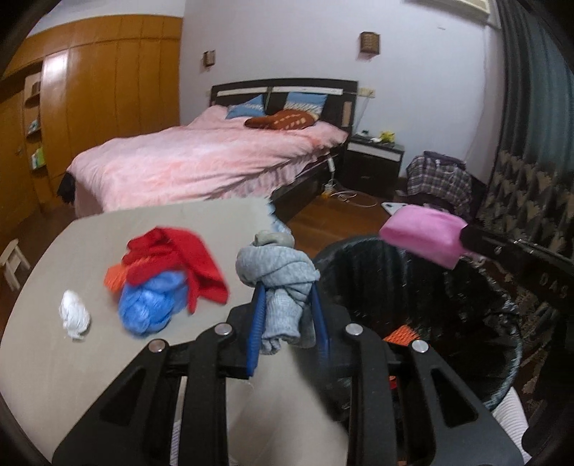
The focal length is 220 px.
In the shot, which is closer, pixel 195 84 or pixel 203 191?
pixel 203 191

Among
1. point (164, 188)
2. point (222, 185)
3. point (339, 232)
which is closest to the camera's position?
point (164, 188)

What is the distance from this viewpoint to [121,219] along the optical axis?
0.408 meters

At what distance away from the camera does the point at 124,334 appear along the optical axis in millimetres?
192

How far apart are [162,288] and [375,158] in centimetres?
184.2

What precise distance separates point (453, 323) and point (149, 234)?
50.6cm

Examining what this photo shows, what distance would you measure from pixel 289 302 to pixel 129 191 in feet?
2.262

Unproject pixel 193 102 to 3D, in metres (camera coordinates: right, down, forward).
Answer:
(-1.492, -2.077, 2.766)

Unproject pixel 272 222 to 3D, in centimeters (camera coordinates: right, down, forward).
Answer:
(-3.2, -2.7, 44.7)

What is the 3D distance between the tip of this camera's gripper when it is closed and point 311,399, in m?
0.121

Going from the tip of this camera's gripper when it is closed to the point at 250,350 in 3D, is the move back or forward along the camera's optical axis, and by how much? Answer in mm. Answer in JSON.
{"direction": "back", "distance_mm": 59}

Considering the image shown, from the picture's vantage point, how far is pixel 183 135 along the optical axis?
4.574 feet

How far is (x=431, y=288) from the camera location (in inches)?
13.51

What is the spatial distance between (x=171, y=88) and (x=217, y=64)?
0.992 metres

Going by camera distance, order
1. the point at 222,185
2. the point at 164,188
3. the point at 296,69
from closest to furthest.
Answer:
the point at 164,188 < the point at 222,185 < the point at 296,69

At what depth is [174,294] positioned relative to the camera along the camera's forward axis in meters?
0.227

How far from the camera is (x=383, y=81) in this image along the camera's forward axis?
1.591 m

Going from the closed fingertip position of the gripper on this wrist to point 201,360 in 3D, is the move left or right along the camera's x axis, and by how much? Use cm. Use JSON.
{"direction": "left", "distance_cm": 2.9}

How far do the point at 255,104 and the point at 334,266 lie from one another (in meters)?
2.450

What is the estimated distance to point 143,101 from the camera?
7.585ft

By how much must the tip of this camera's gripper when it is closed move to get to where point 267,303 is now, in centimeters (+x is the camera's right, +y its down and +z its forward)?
(-1.1, 0.0, -2.0)

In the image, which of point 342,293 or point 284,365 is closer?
point 284,365

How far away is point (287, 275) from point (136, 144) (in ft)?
5.547

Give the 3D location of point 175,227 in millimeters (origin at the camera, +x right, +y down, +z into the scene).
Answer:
(-220, -15, 391)

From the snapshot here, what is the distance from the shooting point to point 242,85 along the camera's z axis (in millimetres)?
2258

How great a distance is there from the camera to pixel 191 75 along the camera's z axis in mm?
2527

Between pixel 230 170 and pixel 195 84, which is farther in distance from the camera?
pixel 195 84
